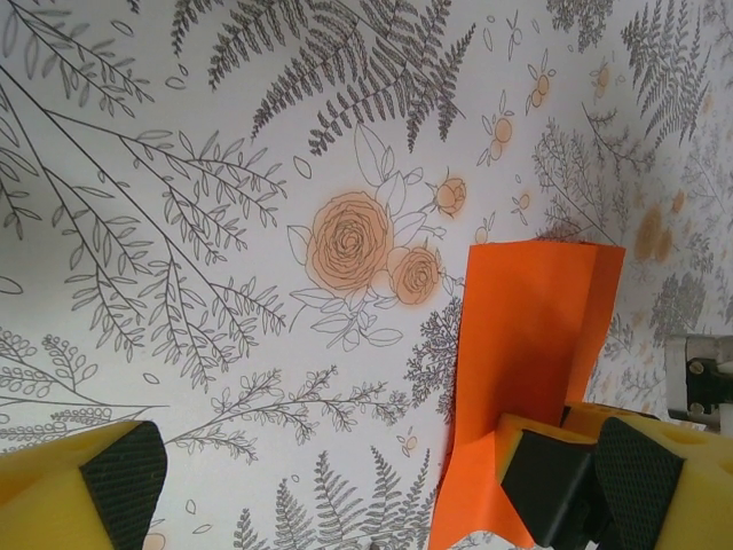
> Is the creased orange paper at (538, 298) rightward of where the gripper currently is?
Yes
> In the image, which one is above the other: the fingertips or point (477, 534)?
The fingertips
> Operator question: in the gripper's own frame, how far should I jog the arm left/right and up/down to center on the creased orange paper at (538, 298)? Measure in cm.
9.6 centimeters to the right / 5.4 centimeters down
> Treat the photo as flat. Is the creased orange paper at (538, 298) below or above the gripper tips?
Above
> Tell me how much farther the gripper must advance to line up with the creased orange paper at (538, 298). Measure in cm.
16.0 centimeters
